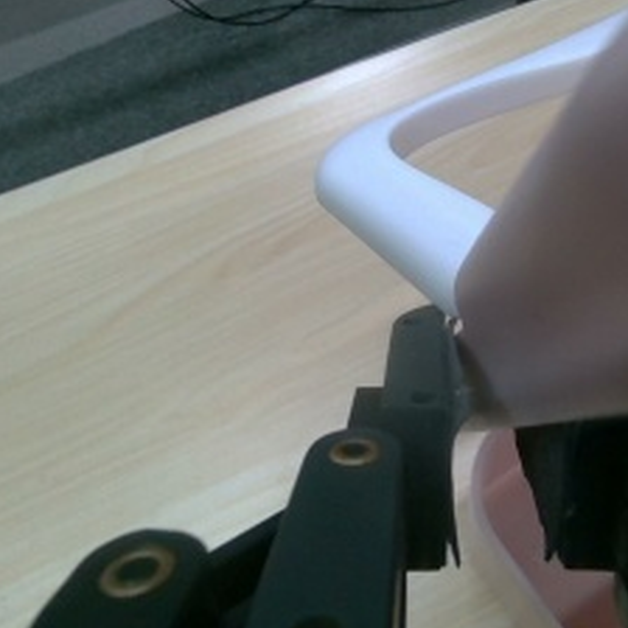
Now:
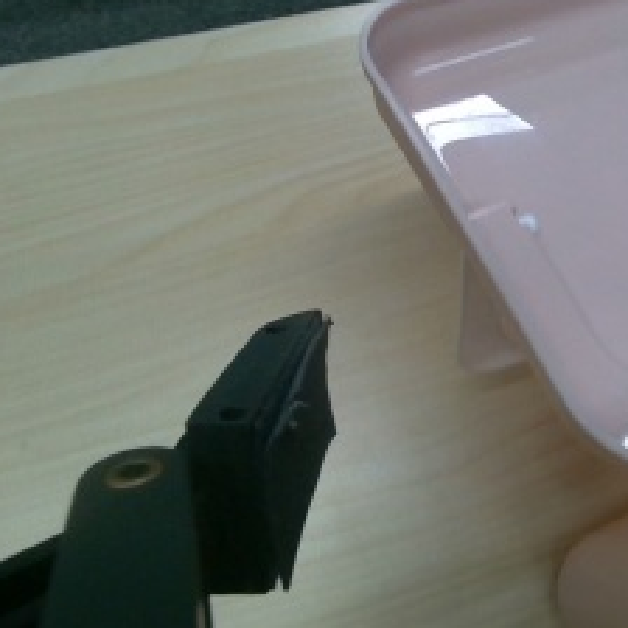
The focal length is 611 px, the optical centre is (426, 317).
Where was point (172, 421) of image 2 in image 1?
[154, 440]
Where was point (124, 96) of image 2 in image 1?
[88, 201]
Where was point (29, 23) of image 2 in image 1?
[13, 151]
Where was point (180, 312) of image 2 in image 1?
[150, 358]
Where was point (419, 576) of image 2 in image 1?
hidden
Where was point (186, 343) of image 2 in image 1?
[157, 380]
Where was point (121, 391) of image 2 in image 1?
[112, 424]
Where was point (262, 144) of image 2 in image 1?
[199, 219]
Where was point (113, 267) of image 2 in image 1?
[94, 333]
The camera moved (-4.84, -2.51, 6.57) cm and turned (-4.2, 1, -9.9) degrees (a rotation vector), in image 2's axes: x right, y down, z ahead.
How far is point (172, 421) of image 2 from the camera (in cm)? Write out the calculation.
Same point in image 1: (154, 440)
Lens distortion: small
Corrected for the turn = (154, 440) rotated by (4.2, -1, 9.9) degrees = (130, 346)
Shift in y = 346 - 421 = -75 px
Pixels from centre = 346 - 317 = 29 px
Depth = (focal length * move down - pixels from centre * move ahead) / shift = (611 * (-2.51) - 29 * 6.57) / (-75) = (-1533.61 - 190.53) / (-75) = -1724.14 / (-75) = 23.0 cm
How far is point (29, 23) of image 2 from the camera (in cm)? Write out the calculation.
Same point in image 1: (13, 151)
Lens distortion: small
Corrected for the turn = (13, 151) rotated by (4.2, -1, 9.9) degrees = (26, 27)
Shift in y = 27 - 23 = 4 px, too small to triangulate
Estimated depth: about 103.0 cm
